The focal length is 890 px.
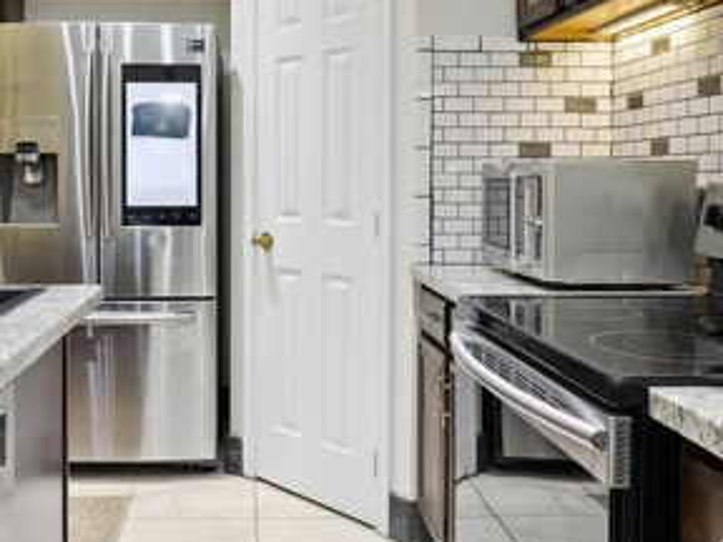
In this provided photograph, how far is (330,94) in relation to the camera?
3075 mm

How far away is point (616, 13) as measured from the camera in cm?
250

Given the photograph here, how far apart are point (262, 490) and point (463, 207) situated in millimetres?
1312

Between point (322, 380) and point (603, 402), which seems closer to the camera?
point (603, 402)

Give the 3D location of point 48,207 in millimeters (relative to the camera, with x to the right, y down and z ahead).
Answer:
(-1210, -243, 3338)

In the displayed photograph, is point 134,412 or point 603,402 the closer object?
point 603,402

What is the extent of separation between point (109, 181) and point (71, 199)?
160 mm

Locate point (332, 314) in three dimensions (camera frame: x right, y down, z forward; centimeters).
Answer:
(-11, 15, 315)

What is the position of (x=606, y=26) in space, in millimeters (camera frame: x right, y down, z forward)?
(719, -732, 2715)

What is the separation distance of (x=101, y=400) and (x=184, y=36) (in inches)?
56.8

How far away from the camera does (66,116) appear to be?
3.28m

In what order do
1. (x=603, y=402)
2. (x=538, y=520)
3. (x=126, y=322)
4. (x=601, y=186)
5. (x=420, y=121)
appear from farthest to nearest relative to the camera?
(x=126, y=322) → (x=420, y=121) → (x=601, y=186) → (x=538, y=520) → (x=603, y=402)

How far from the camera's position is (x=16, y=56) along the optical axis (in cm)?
325

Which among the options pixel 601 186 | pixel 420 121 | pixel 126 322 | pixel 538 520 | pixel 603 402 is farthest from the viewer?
pixel 126 322

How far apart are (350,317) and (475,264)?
46 cm

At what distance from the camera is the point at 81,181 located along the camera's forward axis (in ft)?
10.8

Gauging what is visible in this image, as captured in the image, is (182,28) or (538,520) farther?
(182,28)

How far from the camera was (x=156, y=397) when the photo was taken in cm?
347

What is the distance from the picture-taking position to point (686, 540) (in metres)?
1.24

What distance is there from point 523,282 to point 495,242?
22 cm

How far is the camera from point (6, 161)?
10.8 ft

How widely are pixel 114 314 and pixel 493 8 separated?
1788 mm

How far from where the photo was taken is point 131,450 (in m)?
3.48
